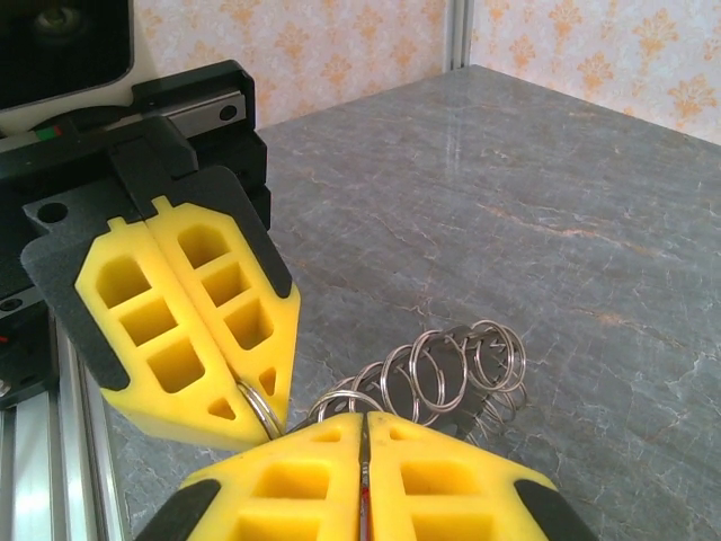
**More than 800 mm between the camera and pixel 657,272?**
No

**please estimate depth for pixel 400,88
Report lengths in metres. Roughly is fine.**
0.76 m

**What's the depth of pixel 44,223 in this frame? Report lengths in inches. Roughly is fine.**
4 in

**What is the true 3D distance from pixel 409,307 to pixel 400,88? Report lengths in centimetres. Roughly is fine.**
52 cm

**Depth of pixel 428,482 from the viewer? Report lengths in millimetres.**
72 mm

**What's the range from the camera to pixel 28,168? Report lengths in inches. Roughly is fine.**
4 in

